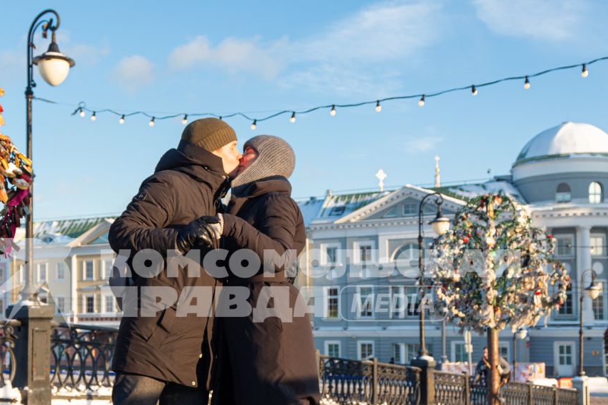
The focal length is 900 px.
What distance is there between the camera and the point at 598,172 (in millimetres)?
58279

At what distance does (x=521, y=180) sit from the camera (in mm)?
60265

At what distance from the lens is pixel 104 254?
65929mm

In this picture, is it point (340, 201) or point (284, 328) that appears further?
point (340, 201)

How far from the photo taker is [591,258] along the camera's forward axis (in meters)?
56.1

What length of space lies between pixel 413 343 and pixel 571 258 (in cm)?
1092

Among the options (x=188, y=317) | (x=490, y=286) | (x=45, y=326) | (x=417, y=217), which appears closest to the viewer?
(x=188, y=317)

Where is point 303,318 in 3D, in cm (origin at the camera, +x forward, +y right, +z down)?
(369, 0, 48)

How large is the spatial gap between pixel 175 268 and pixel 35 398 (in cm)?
1035

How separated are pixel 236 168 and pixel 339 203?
59.1 meters

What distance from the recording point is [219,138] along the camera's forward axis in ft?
12.9

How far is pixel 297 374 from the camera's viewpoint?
358cm

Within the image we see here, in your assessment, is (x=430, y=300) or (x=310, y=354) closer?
(x=310, y=354)

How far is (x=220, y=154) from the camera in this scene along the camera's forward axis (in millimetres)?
3936

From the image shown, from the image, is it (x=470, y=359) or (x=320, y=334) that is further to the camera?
(x=320, y=334)

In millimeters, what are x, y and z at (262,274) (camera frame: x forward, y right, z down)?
(3618, -168, 293)

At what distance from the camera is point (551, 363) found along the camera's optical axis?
182 feet

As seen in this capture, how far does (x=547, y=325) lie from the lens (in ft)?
181

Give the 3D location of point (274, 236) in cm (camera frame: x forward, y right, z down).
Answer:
(370, -12, 14)

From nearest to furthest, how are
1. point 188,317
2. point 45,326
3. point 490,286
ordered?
point 188,317
point 45,326
point 490,286

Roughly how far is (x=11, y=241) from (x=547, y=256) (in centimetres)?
1323

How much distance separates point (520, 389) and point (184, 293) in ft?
70.7

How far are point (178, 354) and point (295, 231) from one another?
0.72 metres
